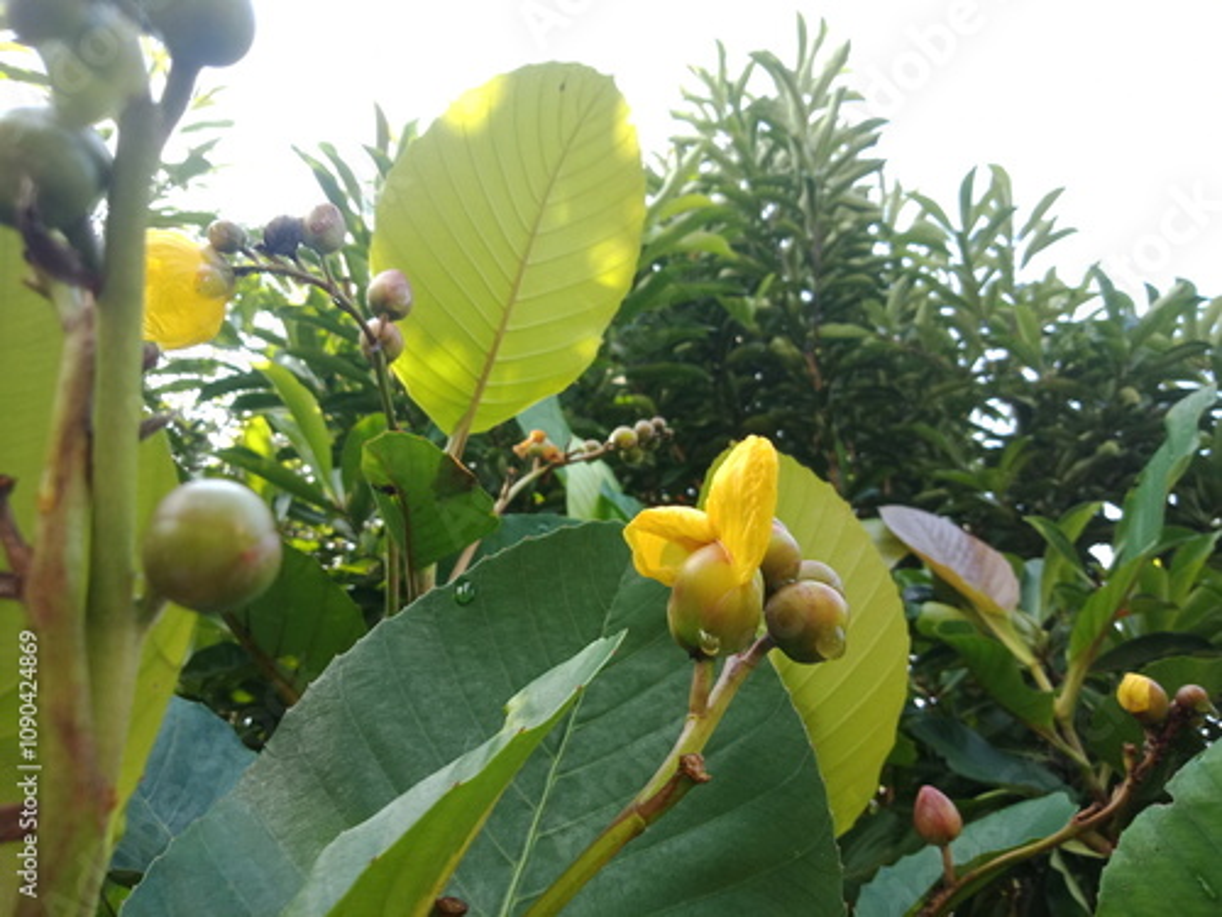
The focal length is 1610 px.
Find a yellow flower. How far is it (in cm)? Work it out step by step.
Location: (714, 551)
Edges: (687, 649), (746, 438)
Apparent span = sqrt((746 - 687)^2 + (649 - 438)^2) = 219 px
Real span: about 4.9 cm
Depth = focal length * real span / apparent span = 1610 * 4.9 / 219 = 36.0 cm
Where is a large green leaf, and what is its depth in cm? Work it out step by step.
Location: (871, 656)
Edges: (827, 485), (856, 817)
Apparent span = sqrt((856 - 827)^2 + (817 - 485)^2) = 333 px
Real span: about 10.1 cm
Depth = focal length * real span / apparent span = 1610 * 10.1 / 333 = 48.8 cm
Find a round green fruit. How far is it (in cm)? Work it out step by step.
Location: (211, 546)
Edges: (145, 563), (274, 529)
Apparent span = sqrt((274 - 145)^2 + (563 - 529)^2) = 133 px
Real span: about 2.3 cm
Depth = focal length * real span / apparent span = 1610 * 2.3 / 133 = 27.8 cm
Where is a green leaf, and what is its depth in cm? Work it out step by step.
Location: (514, 240)
Edges: (455, 431), (563, 64)
Apparent span = sqrt((563 - 455)^2 + (431 - 64)^2) = 383 px
Real span: about 13.6 cm
Depth = focal length * real span / apparent span = 1610 * 13.6 / 383 = 57.2 cm
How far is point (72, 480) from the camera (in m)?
0.270
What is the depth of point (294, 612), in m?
0.611
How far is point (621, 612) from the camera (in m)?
0.424
